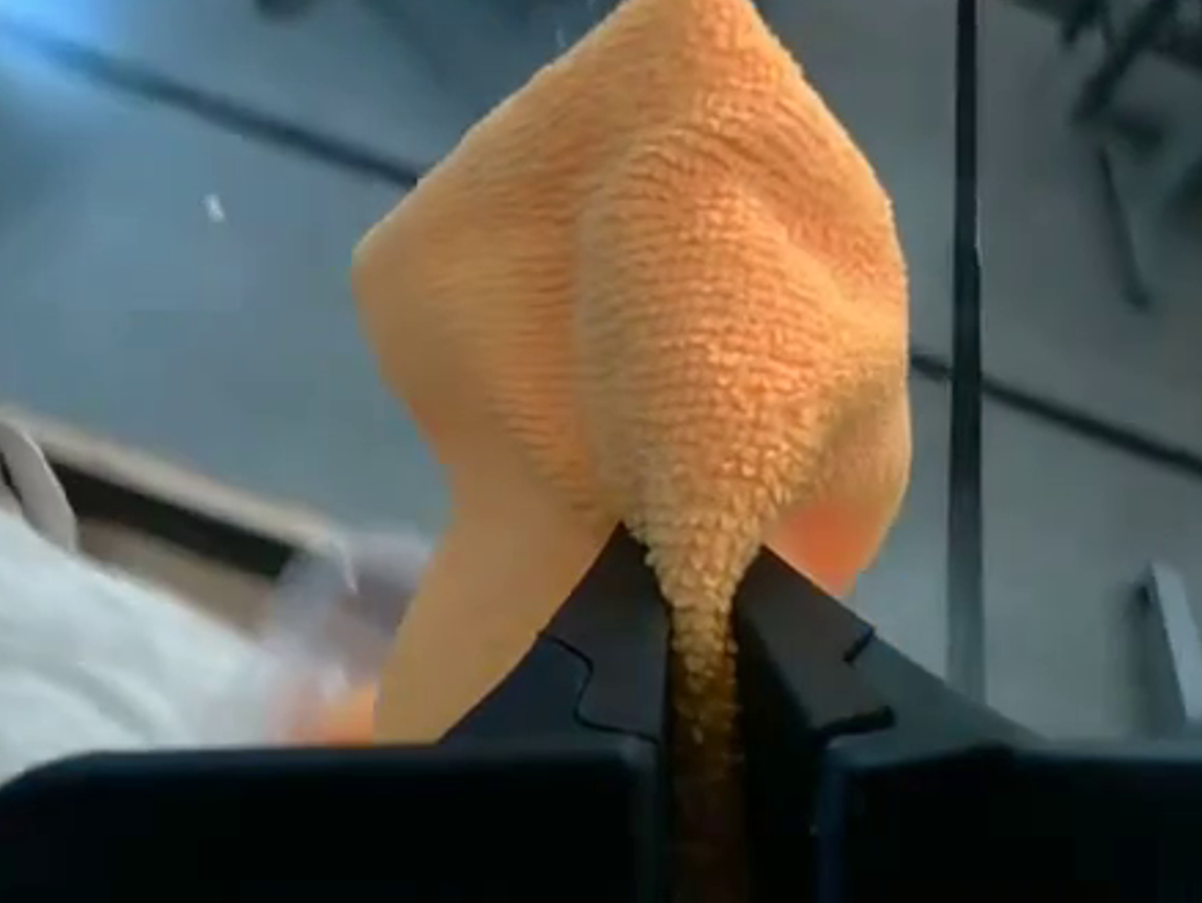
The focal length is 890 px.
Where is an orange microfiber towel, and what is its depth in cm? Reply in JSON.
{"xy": [632, 297], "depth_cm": 10.5}
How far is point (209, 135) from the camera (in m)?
1.956
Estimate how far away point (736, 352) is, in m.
0.100
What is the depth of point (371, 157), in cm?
203.7
